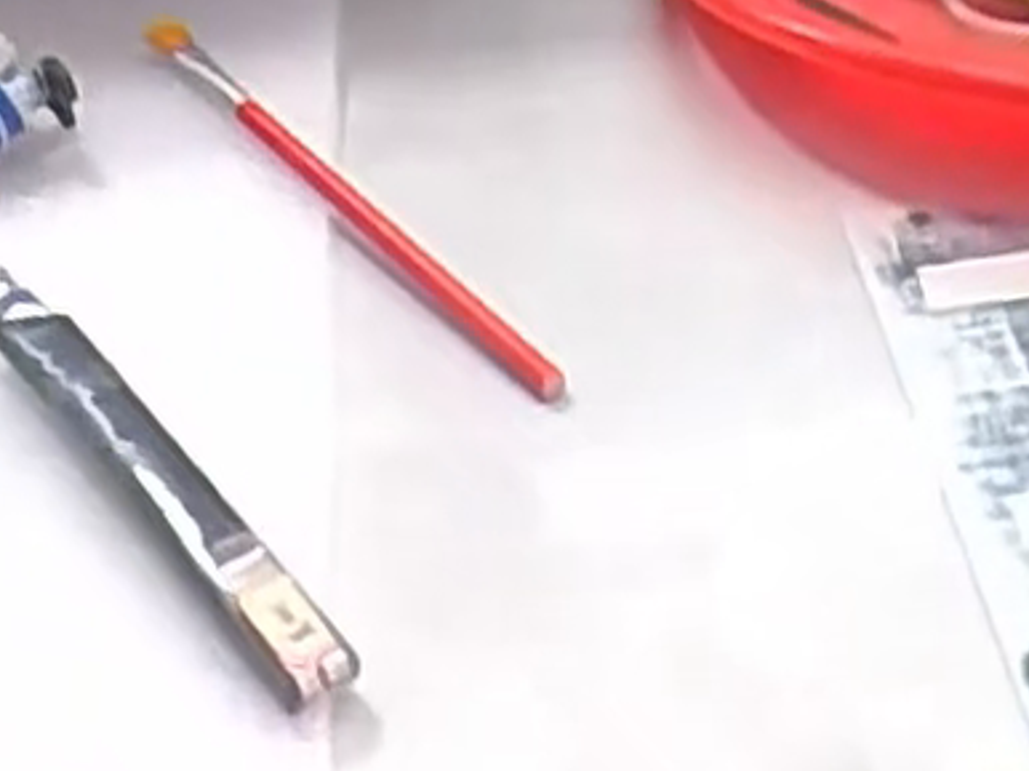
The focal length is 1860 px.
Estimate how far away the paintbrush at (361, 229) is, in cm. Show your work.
Opposite edges: (149, 24), (563, 402)
Physical size parallel to the image plane ≈ 12.8 cm
Size in pixels = √((563 - 149)² + (402 - 24)²) = 561 px
Distance = focal length × physical size / size in pixels = 1860 × 12.8 / 561 = 42.4 cm
